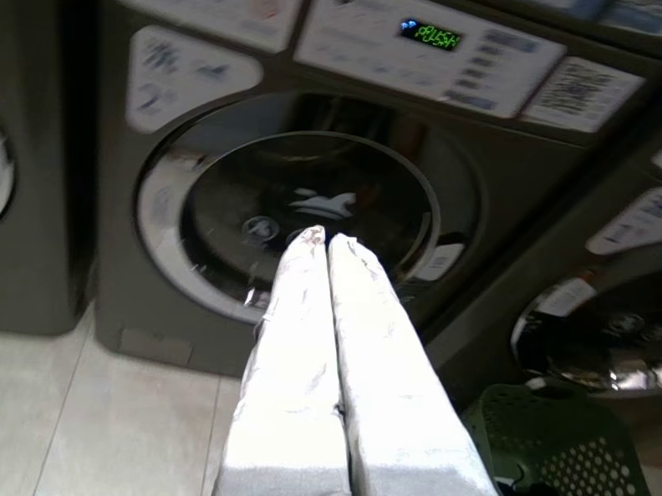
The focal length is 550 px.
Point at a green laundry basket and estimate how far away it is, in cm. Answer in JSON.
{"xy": [552, 441], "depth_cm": 135.0}
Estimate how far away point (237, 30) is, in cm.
61.3
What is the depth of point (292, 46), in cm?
62.2
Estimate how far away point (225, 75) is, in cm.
66.2
